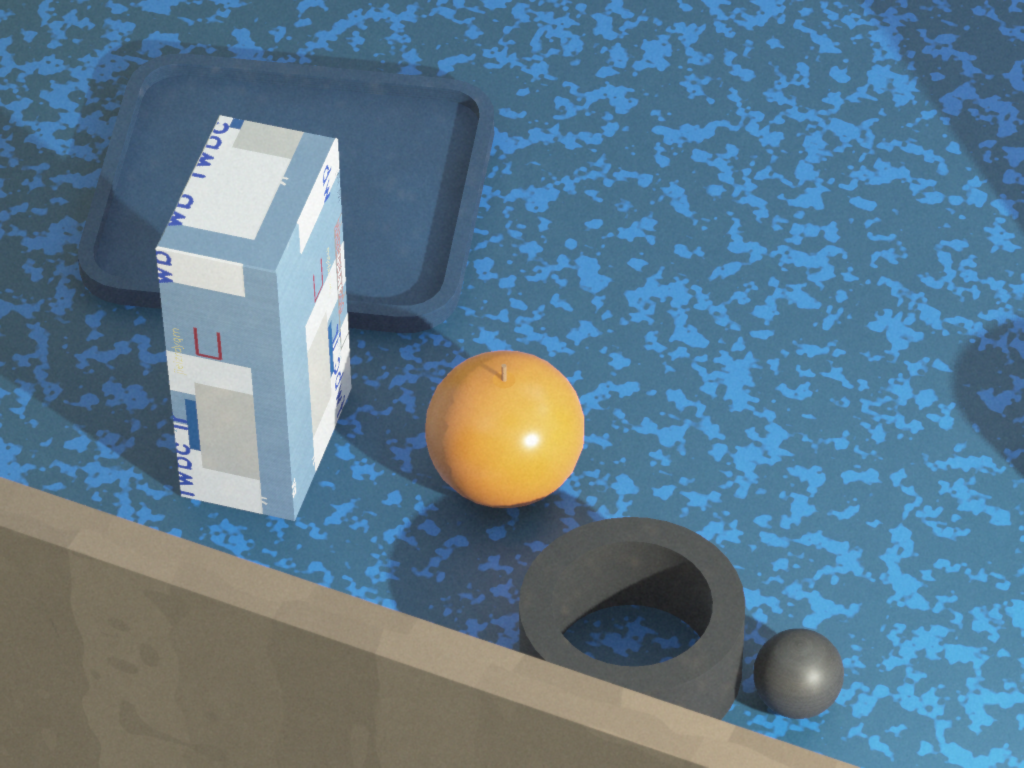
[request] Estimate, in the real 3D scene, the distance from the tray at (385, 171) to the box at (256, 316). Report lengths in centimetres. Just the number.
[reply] 28
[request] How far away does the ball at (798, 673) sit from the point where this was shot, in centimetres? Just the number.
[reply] 197
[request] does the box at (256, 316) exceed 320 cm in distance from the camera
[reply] Nope.
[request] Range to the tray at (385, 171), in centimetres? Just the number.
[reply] 224
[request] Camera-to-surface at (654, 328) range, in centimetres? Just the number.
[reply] 217
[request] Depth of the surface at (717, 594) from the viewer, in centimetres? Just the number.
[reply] 199
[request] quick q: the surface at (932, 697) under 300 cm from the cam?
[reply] Yep.
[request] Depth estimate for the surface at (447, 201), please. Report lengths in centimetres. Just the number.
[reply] 223
